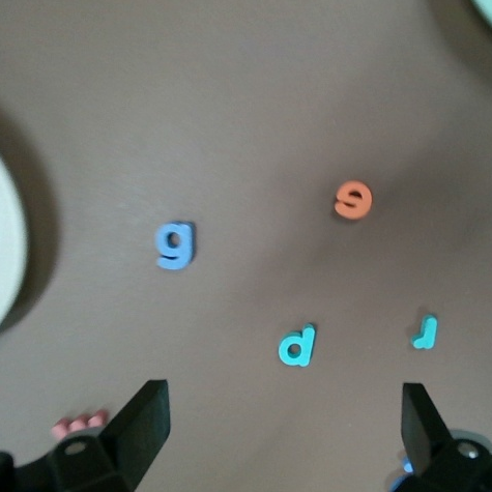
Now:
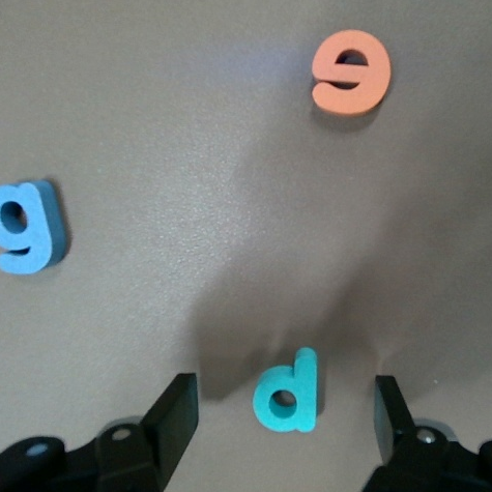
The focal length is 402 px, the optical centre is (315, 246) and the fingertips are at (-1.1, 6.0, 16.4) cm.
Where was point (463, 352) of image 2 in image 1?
[384, 334]
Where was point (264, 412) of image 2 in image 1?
[284, 354]
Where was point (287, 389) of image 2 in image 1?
[297, 343]
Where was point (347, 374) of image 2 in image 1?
[327, 339]
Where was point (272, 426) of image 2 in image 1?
[286, 362]
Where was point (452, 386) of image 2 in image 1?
[377, 351]
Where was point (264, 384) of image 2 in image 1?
[286, 340]
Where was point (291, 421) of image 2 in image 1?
[297, 360]
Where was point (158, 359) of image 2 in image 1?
[229, 320]
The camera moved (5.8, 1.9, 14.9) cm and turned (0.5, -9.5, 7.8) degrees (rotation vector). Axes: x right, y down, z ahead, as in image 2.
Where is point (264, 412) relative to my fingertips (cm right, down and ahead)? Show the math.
In image 1: (284, 354)
Lens distortion: small
Without the rotation = (284, 354) rotated by (-0.5, 9.5, -7.8) degrees = (366, 357)
Shift in x = 366 - 264 = 102 px
Pixels from centre = 366 - 315 = 51 px
Depth = (focal length * move right - pixels from centre * move ahead) / shift = (402 * 5.8 - 51 * 14.9) / 102 = (2331.6 - 759.9) / 102 = 1571.7 / 102 = 15.4 cm
Right of the camera = (x - centre x) * depth / focal length = (264 - 315) * 15.4 / 402 = -2.0 cm
Down from the camera = (y - centre y) * depth / focal length = (412 - 246) * 15.4 / 402 = 6.4 cm
From the fingertips = (right, down, depth) - fingertips = (-2.0, 6.4, 15.4) - (-1.1, 6.0, 16.4) = (-0.9, 0.4, -1.0) cm
Would closing now pinch that exact spot? yes
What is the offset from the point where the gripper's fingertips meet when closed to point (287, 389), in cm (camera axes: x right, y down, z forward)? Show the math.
In image 1: (297, 343)
Lens distortion: small
Without the rotation = (297, 343) rotated by (-0.5, 9.5, -7.8) degrees = (378, 345)
Shift in x = 378 - 287 = 91 px
Pixels from centre = 378 - 315 = 63 px
Depth = (focal length * move right - pixels from centre * move ahead) / shift = (402 * 5.8 - 63 * 14.9) / 91 = (2331.6 - 938.7) / 91 = 1392.9 / 91 = 15.3 cm
Right of the camera = (x - centre x) * depth / focal length = (287 - 315) * 15.3 / 402 = -1.1 cm
Down from the camera = (y - centre y) * depth / focal length = (389 - 246) * 15.3 / 402 = 5.4 cm
From the fingertips = (right, down, depth) - fingertips = (-1.1, 5.4, 15.3) - (-1.1, 6.0, 16.4) = (0.0, -0.6, -1.1) cm
Would closing now pinch that exact spot? yes
